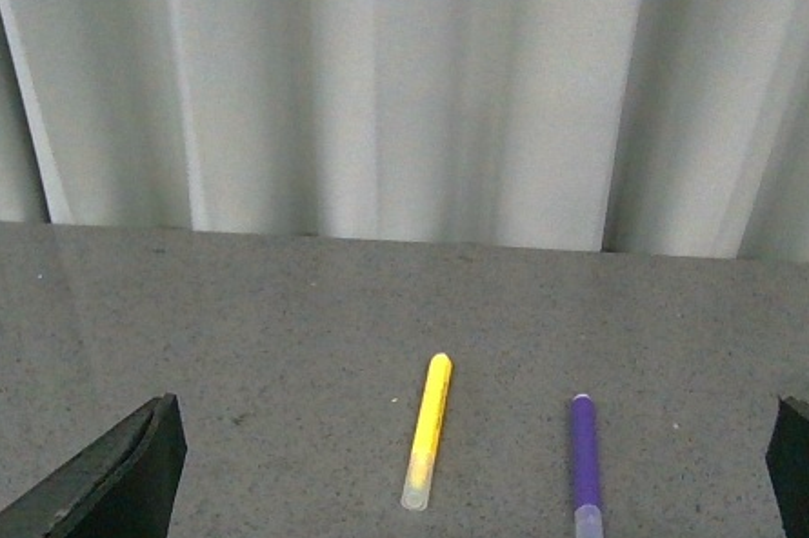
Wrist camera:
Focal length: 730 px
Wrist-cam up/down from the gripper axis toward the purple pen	down
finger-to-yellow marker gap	14.1 inches
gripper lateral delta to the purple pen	3.9 inches right
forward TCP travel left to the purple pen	9.0 inches
